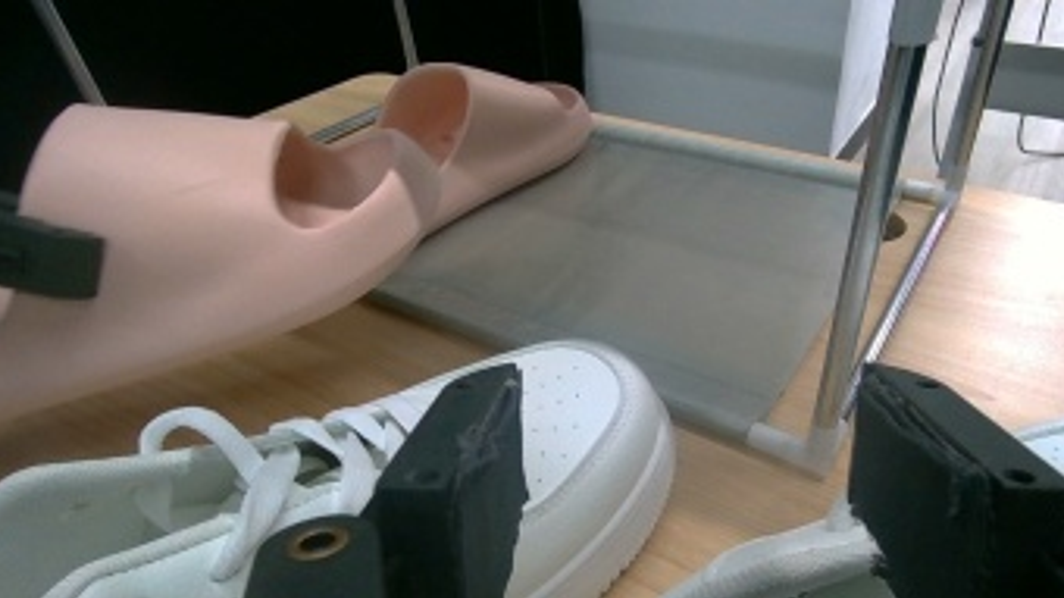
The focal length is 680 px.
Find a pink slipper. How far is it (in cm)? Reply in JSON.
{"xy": [502, 129], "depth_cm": 44.4}
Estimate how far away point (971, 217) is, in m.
0.430
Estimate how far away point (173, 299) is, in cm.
25.1
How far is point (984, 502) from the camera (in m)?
0.069
